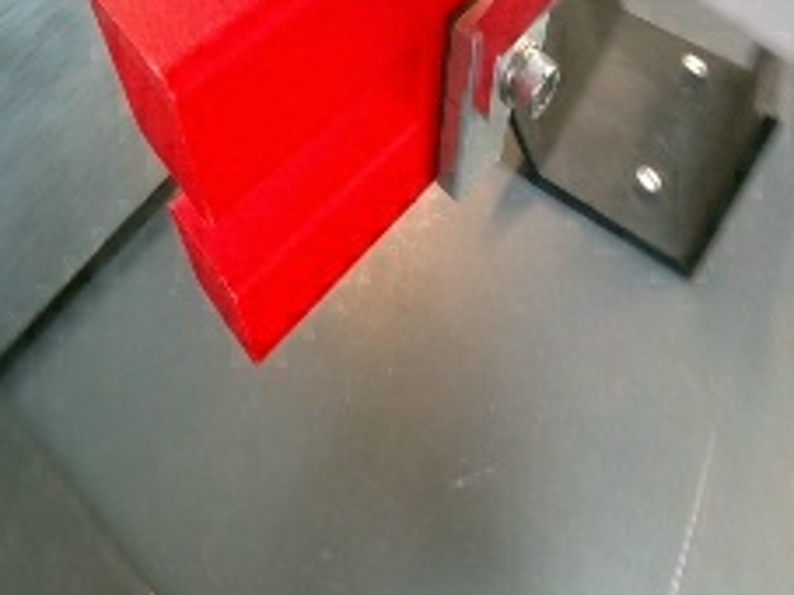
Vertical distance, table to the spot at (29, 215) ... 0.028m
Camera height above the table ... 0.207m
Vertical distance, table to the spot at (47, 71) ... 0.051m
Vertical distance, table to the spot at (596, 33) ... 0.015m
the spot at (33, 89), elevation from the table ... 0.050m
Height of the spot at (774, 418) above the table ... 0.000m
